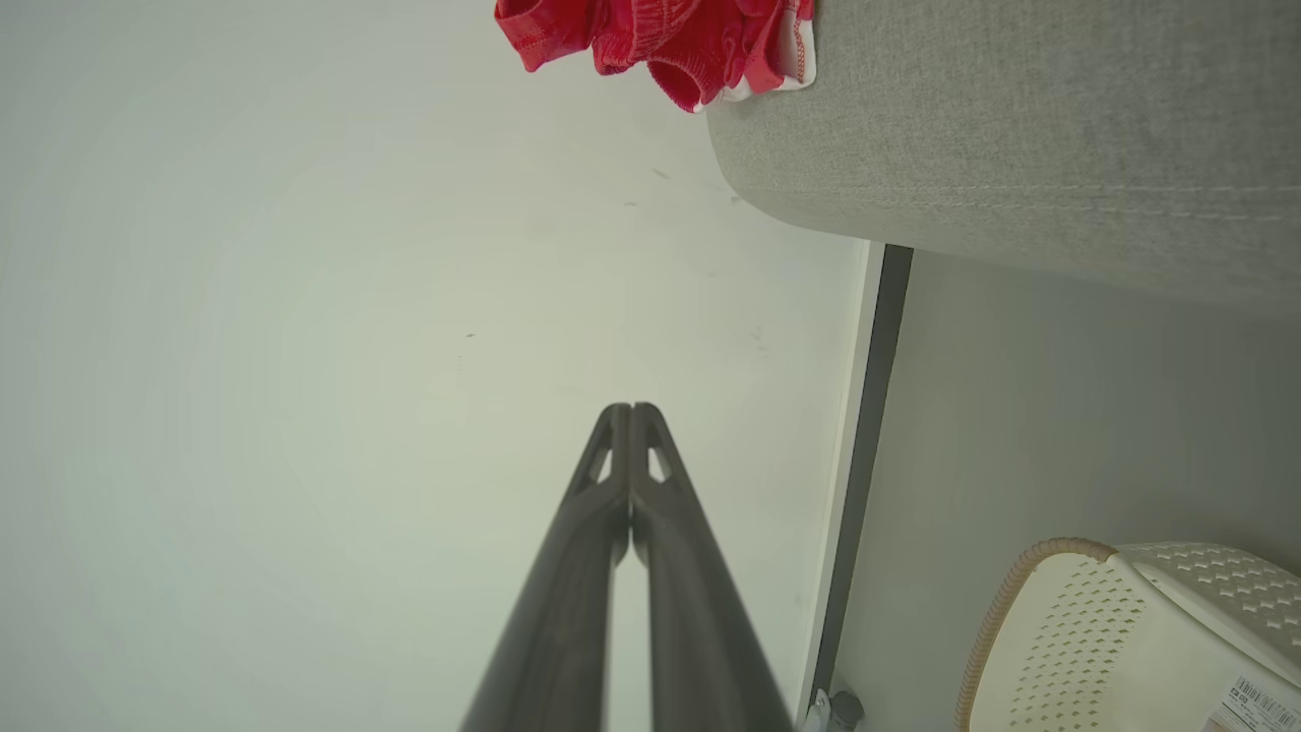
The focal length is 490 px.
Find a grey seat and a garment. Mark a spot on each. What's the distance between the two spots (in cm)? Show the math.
Grey seat: at (1059, 135), depth ≈ 13.6 cm
Garment: at (725, 49), depth ≈ 26.0 cm
Gap in the image plane ≈ 13.8 cm
Depth gap = 26.0 - 13.6 = 12.4 cm
Total distance = √(gap in the image plane² + depth gap²) = √(13.8² + 12.4²) = 18.6 cm
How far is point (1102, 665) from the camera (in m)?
0.437
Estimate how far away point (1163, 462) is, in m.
0.391
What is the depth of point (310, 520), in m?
0.711
